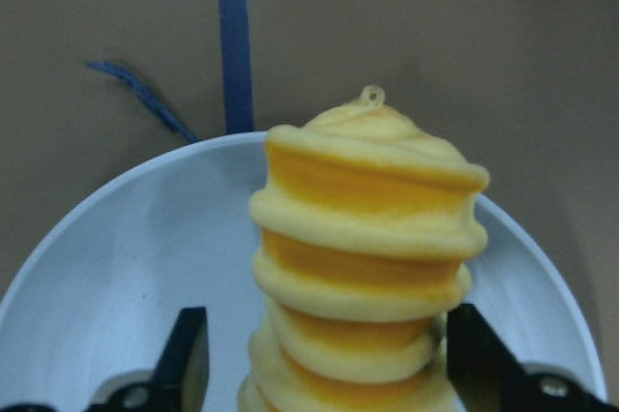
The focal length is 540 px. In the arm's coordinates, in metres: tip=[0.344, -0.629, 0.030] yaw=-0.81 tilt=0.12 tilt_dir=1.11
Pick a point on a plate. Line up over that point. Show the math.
Plate: pixel (161, 242)
Spot straight below the gripper: (325, 328)
Error right in the image ~ -0.055 m
Error up in the image ~ 0.022 m
Image right, in the arm's axes = (cos(yaw), sin(yaw)) = (cos(-0.81), sin(-0.81)) = (0.689, -0.724)
Image up, in the arm's axes = (-sin(yaw), cos(yaw)) = (0.724, 0.689)
Move = error right * image right + error up * image up = -0.055 * (0.689, -0.724) + 0.022 * (0.724, 0.689) = (-0.022, 0.055) m
Goal = tip + move = (0.344, -0.629) + (-0.022, 0.055) = (0.322, -0.574) m
Length of the move = sqrt((-0.022)**2 + 0.055**2) = 0.059 m
Lined up before the move (within 0.02 m)? 0.059 >= 0.02, so no
